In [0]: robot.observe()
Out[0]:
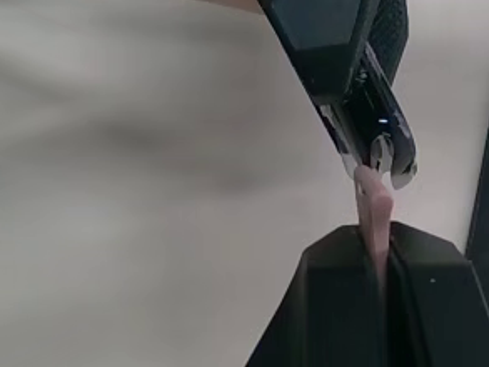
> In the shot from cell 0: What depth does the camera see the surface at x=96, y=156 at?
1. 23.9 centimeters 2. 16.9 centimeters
2
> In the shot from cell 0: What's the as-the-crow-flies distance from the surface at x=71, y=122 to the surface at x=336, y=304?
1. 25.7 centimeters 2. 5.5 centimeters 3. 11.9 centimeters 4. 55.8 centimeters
3
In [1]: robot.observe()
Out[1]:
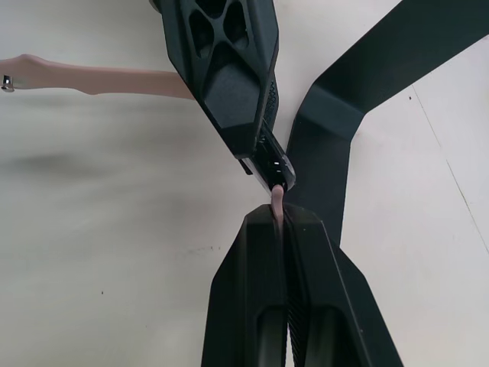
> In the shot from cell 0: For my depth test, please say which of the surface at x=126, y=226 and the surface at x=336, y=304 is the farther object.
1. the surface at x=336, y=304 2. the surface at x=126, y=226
2
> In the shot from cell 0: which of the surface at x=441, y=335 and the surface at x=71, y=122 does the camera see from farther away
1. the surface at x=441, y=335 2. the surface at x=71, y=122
2
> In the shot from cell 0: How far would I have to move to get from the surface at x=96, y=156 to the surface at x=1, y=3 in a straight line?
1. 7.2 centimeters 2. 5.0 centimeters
2
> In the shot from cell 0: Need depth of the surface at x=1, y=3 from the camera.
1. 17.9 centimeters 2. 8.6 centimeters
1
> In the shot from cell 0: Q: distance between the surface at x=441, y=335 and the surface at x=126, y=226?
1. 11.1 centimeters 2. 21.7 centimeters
1
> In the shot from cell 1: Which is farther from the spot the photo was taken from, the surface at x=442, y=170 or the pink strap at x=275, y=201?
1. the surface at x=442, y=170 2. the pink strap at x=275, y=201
1
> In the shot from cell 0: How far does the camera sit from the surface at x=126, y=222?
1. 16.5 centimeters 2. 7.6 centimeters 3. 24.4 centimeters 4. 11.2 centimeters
1
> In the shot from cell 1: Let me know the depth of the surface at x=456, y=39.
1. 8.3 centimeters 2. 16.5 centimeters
2
